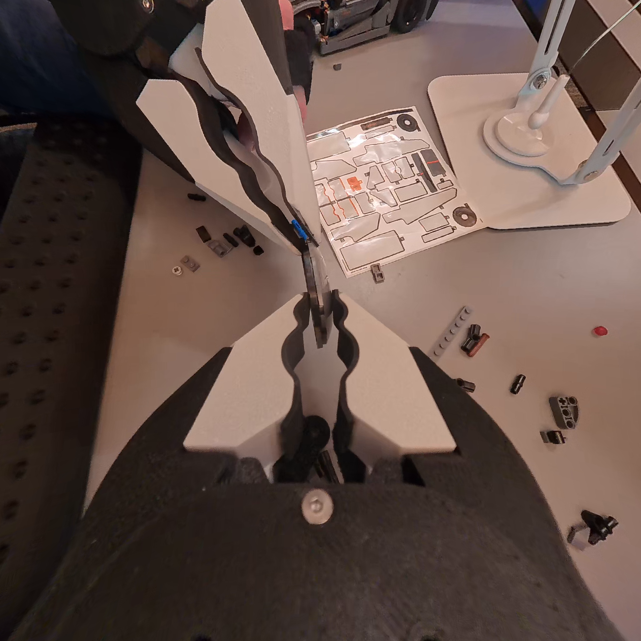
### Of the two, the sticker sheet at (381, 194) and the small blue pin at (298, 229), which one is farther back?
The sticker sheet

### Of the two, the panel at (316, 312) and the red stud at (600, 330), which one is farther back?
The red stud

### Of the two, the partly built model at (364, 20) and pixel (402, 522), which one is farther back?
The partly built model at (364, 20)

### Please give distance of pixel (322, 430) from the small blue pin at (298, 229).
13.9 centimetres

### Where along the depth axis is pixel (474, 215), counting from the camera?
26.2 centimetres

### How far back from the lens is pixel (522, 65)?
34.7 centimetres

